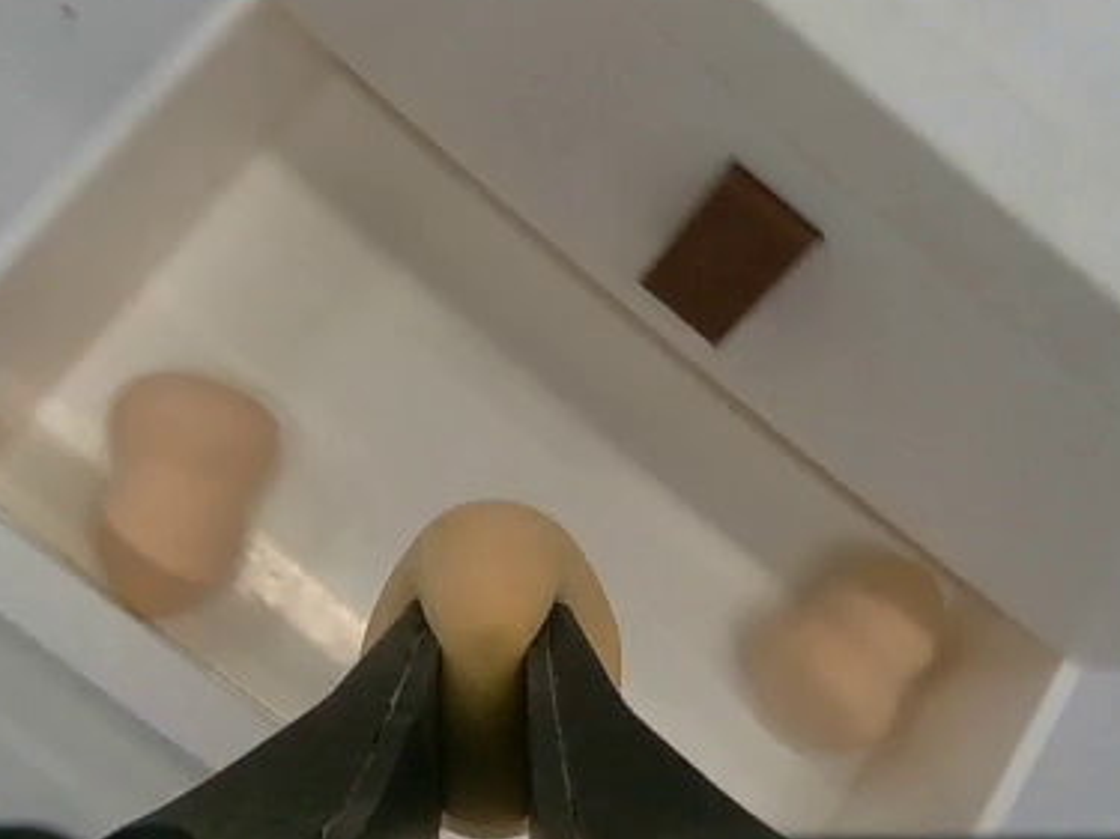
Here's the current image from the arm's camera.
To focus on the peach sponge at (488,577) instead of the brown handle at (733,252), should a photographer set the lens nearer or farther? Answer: nearer
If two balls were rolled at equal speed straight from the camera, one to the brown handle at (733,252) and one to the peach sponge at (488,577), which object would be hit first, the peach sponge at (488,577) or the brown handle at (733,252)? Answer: the peach sponge
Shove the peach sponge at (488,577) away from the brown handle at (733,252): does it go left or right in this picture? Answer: left
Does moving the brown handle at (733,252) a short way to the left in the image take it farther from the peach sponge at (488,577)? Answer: no
